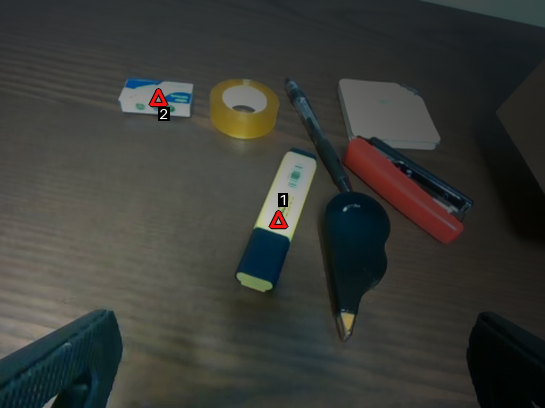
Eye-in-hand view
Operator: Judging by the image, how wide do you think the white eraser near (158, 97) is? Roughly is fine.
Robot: ~3 centimeters
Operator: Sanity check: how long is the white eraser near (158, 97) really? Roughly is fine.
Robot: ~5 centimeters
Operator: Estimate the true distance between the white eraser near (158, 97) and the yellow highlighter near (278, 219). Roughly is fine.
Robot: ~14 centimeters
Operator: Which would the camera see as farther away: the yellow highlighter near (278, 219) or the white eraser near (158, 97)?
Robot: The white eraser
